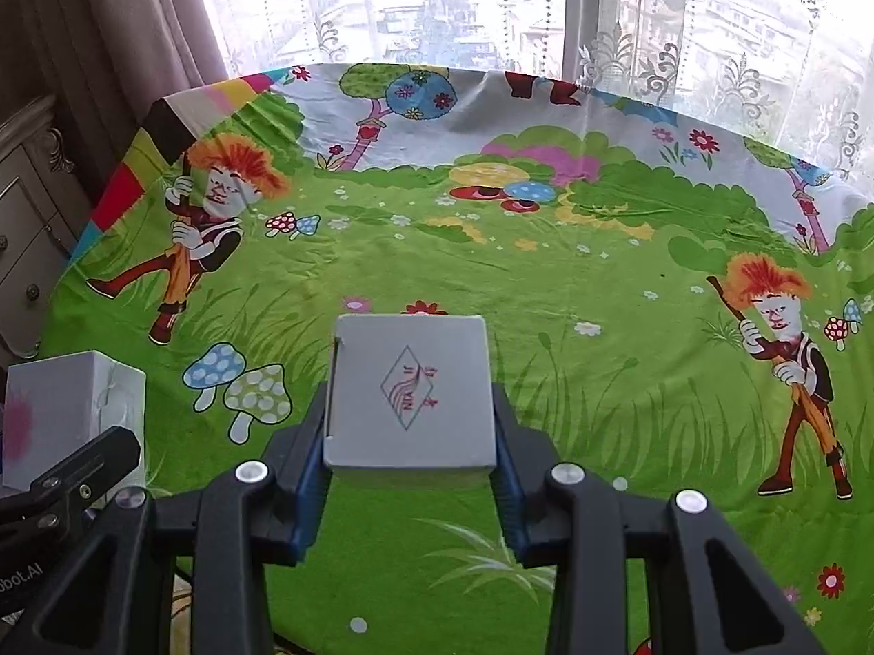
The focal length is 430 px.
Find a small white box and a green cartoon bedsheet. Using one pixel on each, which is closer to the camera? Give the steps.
Small white box: pixel (411, 395), depth ≈ 9.6 cm
Green cartoon bedsheet: pixel (698, 308), depth ≈ 30.4 cm
Depths: 9.6 < 30.4
Answer: small white box
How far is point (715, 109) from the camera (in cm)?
44.1
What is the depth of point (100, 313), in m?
0.318
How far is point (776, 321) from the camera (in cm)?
28.4
